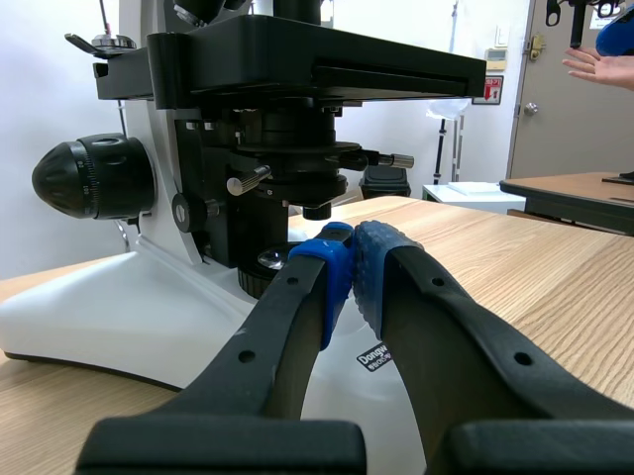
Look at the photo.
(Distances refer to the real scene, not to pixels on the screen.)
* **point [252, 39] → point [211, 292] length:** 0.143 metres
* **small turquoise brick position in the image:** no small turquoise brick visible
